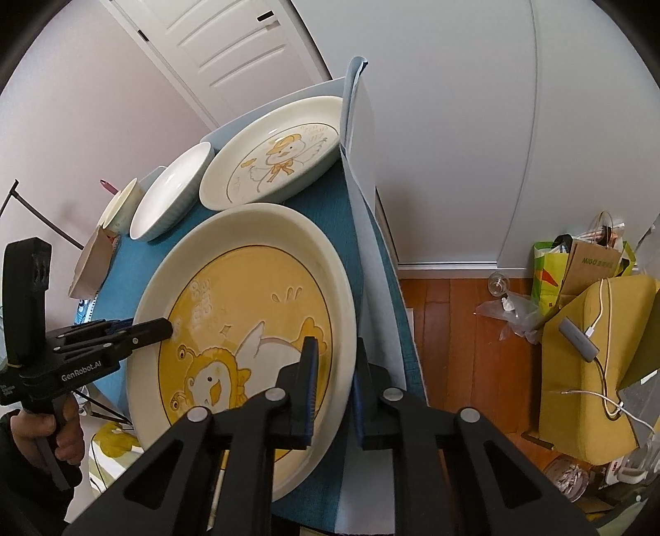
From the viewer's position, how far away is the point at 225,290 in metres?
0.18

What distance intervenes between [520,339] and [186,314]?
39.71 inches

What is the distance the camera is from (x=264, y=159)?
268mm

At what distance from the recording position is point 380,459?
0.10 meters

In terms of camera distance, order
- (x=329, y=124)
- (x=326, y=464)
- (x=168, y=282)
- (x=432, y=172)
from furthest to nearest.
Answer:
(x=432, y=172) → (x=329, y=124) → (x=168, y=282) → (x=326, y=464)

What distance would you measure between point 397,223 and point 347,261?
2.063ft

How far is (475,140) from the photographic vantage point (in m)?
0.40

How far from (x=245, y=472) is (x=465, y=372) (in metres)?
0.93

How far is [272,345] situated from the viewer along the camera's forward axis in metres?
0.15

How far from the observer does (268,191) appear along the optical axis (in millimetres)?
202

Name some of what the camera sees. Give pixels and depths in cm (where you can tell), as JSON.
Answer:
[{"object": "blue cloth", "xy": [124, 285], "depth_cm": 31.0}, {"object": "yellow bag", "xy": [586, 371]}, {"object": "wood floor", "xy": [454, 351], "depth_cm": 82.1}, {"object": "small bowl", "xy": [120, 210], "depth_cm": 33.4}, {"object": "duck plate", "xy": [272, 157], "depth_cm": 26.2}, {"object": "yellow plate", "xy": [248, 313], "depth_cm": 17.1}]

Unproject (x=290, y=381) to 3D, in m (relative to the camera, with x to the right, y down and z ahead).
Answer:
(-0.015, 0.040, 0.095)

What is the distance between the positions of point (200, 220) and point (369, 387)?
0.28 metres

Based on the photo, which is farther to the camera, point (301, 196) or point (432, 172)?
point (432, 172)

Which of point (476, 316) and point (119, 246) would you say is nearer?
point (119, 246)

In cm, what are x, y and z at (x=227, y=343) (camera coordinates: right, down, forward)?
(-7.4, 4.5, 17.1)

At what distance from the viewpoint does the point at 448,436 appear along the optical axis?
6.4 centimetres

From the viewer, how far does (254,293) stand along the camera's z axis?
0.567 ft
